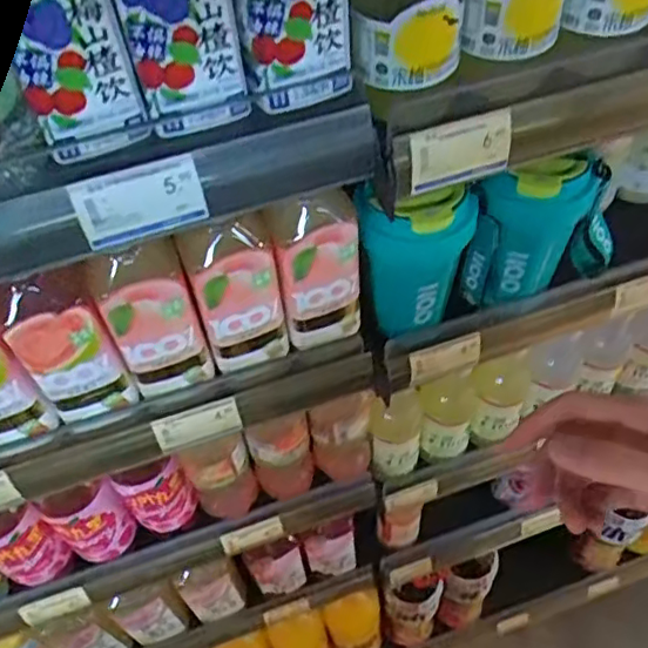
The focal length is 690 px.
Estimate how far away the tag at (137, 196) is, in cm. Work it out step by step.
Endpoints: (76, 217), (201, 183)
True span ≈ 7.0 cm
Span in pixels = √((201 − 76)² + (217 − 183)²) = 130 px
Distance from the camera = focal length × true span ÷ span in pixels = 690 × 7.0 ÷ 130 = 37.2 cm
